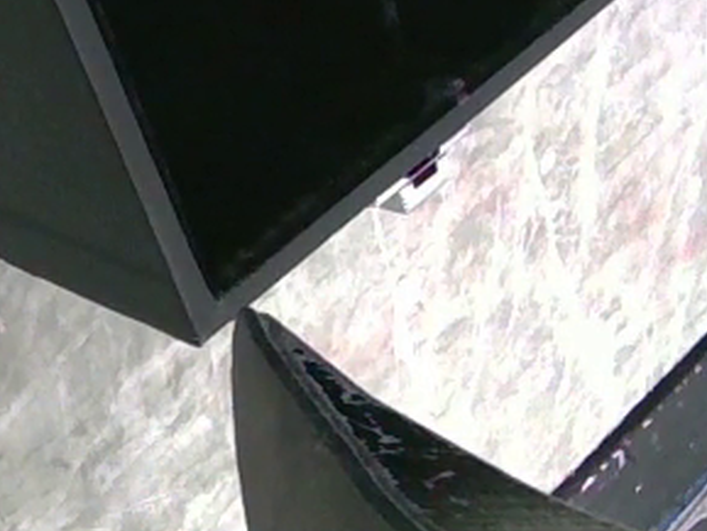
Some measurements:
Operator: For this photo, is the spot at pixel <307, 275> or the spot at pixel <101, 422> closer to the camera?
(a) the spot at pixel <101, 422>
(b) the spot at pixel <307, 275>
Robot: a
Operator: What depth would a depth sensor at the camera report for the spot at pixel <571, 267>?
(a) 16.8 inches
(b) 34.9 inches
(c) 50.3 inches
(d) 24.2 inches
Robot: a
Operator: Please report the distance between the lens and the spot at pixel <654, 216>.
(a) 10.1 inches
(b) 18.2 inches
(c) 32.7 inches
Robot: b
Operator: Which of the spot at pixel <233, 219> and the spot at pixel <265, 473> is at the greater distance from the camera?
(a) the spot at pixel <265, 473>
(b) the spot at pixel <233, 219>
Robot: b
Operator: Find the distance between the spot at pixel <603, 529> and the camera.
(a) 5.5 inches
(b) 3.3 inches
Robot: b
